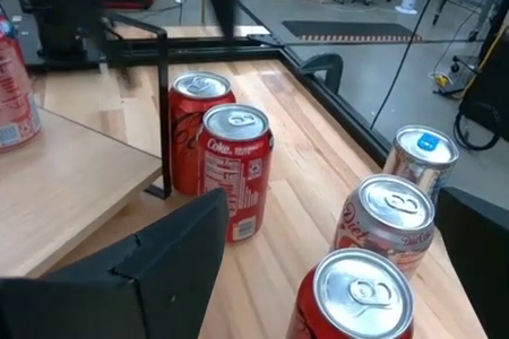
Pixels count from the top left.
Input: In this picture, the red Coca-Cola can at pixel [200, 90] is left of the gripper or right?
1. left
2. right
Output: 1
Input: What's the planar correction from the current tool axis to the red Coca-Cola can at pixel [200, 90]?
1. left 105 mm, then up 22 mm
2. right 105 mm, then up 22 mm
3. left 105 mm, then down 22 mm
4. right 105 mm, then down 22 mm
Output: 3
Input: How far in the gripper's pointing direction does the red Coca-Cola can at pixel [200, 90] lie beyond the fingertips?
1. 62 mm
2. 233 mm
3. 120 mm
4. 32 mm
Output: 2
